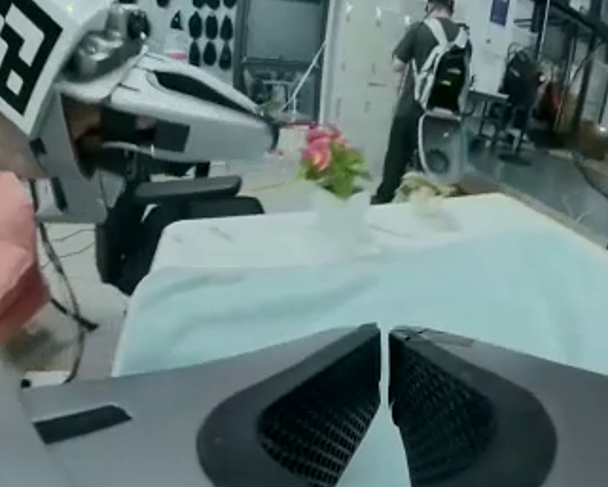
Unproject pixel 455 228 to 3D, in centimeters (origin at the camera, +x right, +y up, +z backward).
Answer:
(25.3, 1.9, -43.9)

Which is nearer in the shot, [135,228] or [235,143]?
[235,143]

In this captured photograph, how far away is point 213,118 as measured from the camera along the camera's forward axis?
0.530 ft

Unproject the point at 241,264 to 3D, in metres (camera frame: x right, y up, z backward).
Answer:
(-0.076, -0.026, -0.362)

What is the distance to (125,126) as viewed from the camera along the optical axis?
0.15m

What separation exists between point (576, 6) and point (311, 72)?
4.75 meters

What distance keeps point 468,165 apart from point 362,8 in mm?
1864

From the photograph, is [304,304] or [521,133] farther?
[521,133]

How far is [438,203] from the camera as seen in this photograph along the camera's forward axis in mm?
456

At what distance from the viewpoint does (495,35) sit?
2373mm

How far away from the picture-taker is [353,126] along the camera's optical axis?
2558mm

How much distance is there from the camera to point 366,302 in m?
0.30

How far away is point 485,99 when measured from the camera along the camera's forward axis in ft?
8.65

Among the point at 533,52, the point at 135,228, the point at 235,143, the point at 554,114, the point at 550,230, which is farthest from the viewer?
the point at 554,114

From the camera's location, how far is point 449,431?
71 millimetres

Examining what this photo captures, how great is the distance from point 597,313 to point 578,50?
580.8 cm

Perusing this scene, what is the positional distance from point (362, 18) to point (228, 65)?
1.52 m

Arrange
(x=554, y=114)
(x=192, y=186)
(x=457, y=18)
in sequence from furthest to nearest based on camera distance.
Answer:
(x=554, y=114) > (x=457, y=18) > (x=192, y=186)

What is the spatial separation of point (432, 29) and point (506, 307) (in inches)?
69.68

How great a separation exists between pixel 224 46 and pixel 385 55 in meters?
1.71

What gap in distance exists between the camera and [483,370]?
67 millimetres

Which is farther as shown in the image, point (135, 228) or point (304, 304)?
point (135, 228)

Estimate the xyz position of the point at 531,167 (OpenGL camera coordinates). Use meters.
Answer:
(2.494, 0.774, -2.441)
